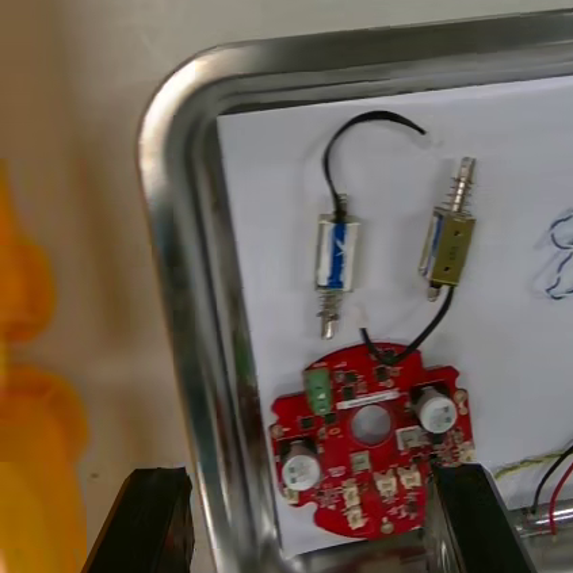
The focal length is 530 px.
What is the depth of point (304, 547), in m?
0.255
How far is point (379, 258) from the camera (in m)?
0.230
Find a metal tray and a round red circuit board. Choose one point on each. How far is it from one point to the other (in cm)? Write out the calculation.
Metal tray: at (179, 156), depth ~ 19.1 cm
Round red circuit board: at (378, 476), depth ~ 23.9 cm
Offset across the image ~ 15.8 cm
Depth offset = 23.9 - 19.1 = 4.8 cm
Total distance = sqrt(offset across the image**2 + depth offset**2) = sqrt(15.8**2 + 4.8**2) = 16.5 cm
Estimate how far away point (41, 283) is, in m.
0.217
